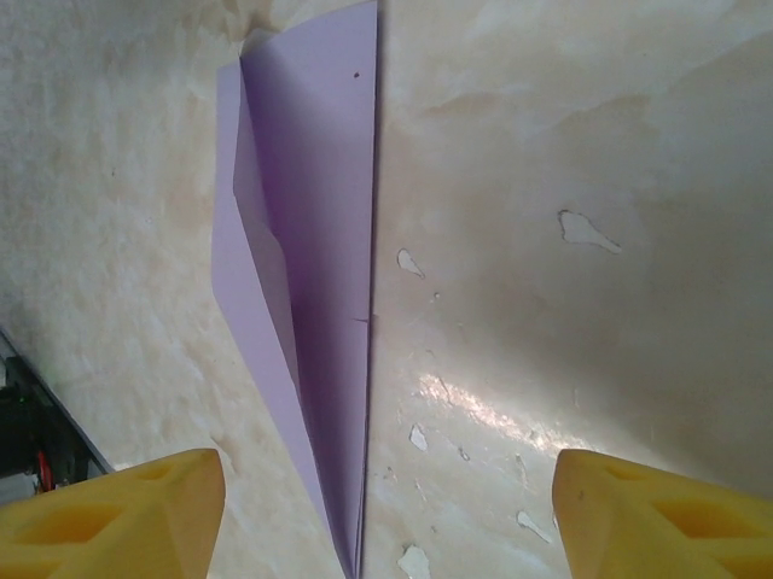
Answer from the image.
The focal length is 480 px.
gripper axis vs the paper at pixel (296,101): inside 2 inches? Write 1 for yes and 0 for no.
0
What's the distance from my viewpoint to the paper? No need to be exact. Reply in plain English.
The camera sees the paper at a depth of 7 inches.
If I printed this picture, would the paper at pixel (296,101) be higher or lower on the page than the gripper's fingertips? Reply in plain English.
The paper at pixel (296,101) is higher in the picture.
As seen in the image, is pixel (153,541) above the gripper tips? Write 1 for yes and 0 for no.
0.
